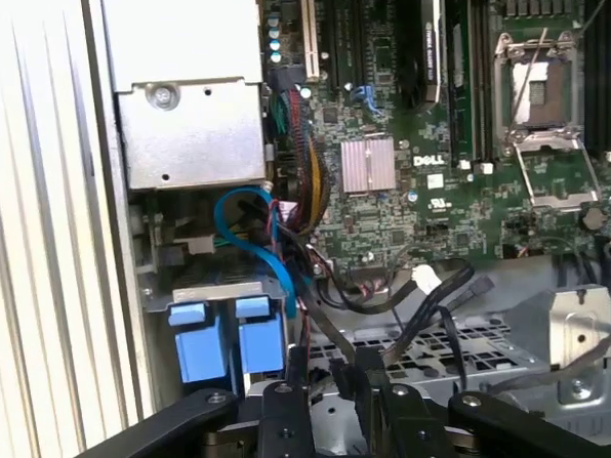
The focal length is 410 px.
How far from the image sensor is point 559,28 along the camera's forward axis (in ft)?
1.139

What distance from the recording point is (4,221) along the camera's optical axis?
0.334 meters

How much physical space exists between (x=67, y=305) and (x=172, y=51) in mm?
267

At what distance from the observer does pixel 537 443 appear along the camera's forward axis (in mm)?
88

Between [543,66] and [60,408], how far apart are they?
0.517 meters

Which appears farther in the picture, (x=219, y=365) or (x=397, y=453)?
(x=219, y=365)

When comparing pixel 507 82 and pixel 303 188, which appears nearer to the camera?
pixel 303 188

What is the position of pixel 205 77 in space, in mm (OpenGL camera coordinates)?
(-45, 68, -181)

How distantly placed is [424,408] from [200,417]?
0.183ft

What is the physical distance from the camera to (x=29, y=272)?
339 millimetres

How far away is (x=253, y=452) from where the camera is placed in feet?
0.340

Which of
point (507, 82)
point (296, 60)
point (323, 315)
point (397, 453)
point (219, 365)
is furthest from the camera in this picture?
point (507, 82)

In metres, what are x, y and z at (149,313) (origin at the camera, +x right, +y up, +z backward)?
(-0.079, -0.042, -0.201)

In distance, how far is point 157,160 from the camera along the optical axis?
0.599 feet

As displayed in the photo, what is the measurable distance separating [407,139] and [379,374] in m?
0.254

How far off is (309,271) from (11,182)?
263 mm

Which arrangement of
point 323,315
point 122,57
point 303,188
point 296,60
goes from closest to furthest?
point 122,57, point 323,315, point 303,188, point 296,60

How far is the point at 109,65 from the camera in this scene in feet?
0.574

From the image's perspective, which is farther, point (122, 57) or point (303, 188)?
point (303, 188)

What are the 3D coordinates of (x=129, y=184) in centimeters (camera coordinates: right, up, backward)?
(-8.0, 2.0, -18.2)

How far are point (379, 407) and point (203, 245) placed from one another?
0.166 meters

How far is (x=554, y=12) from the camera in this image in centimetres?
34.6

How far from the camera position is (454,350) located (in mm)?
286
